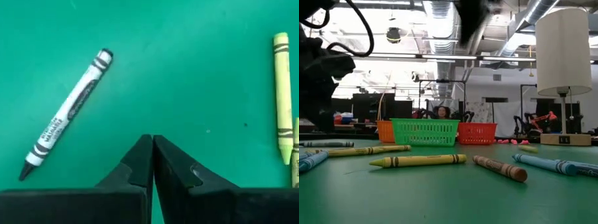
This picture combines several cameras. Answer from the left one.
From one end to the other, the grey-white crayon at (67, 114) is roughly 9 cm.
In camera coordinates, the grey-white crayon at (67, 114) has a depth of 13 cm.
